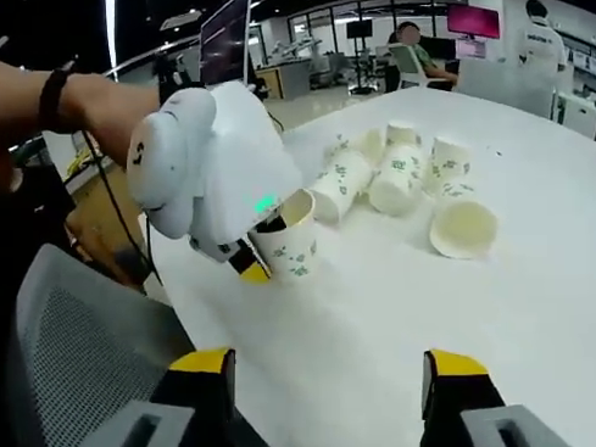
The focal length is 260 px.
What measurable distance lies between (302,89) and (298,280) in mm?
4930

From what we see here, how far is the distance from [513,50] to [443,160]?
343.0cm

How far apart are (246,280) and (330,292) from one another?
0.097m

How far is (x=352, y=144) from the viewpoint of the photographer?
1.272ft

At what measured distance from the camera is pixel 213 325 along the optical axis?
0.240m

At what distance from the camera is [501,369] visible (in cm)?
13.4

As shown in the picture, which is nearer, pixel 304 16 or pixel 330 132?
pixel 330 132

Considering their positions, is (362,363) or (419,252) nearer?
(362,363)

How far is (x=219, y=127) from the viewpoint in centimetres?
11.0

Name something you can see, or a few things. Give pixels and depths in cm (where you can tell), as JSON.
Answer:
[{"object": "cups", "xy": [396, 179], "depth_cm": 28.5}, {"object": "table", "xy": [569, 317]}, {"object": "paper cup", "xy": [289, 244], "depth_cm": 23.6}]

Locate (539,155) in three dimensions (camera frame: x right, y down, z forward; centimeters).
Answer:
(54.3, -16.4, 37.2)

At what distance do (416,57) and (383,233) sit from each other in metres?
1.910

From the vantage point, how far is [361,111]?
721mm

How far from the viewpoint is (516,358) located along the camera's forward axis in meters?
0.135

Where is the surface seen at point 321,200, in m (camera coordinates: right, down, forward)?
(0.028, -0.028, 0.306)

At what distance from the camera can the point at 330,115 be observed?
2.404ft

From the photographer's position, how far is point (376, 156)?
1.291ft

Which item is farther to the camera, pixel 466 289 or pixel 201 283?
pixel 201 283
